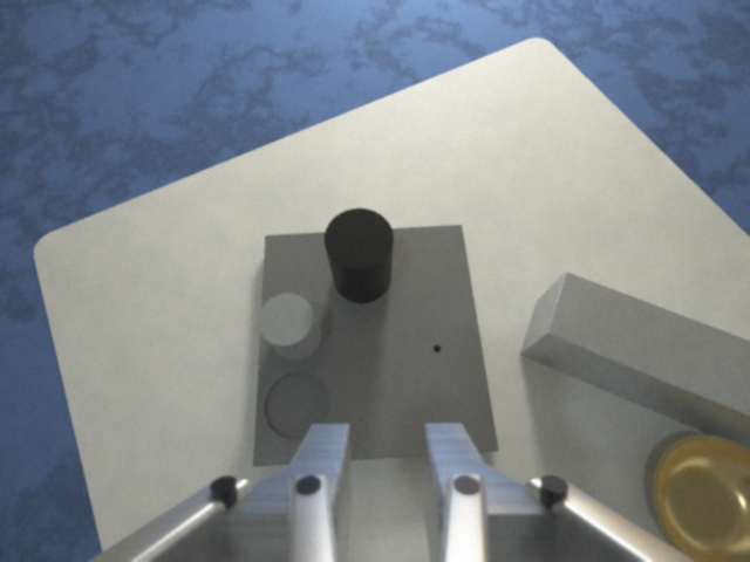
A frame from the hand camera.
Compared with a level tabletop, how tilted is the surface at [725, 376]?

0 deg

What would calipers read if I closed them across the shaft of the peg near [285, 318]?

3.5 cm

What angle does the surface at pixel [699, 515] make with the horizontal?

0 deg

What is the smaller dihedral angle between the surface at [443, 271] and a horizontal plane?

0 deg

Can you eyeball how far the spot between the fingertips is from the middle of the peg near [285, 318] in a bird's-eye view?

10.6 cm

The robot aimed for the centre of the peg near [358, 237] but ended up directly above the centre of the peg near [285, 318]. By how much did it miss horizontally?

6.7 cm

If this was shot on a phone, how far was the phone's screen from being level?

24 deg

